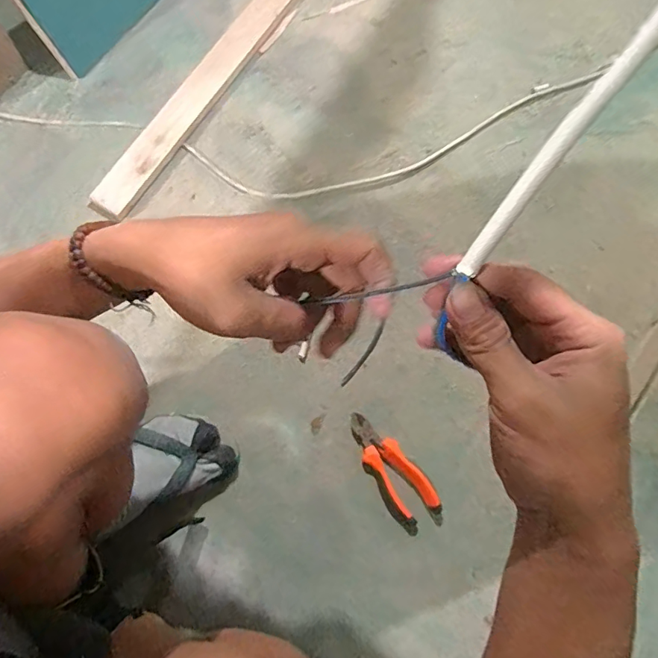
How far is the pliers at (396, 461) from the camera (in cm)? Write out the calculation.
Edge pixels: (351, 415), (417, 529)
Actual span parallel to the image plane ≈ 17.1 cm
Span in pixels = √((417 − 351)² + (529 − 415)²) = 132 px
Focal length ≈ 470 px
Depth = focal length × actual span / span in pixels = 470 × 17.1 / 132 = 60.9 cm
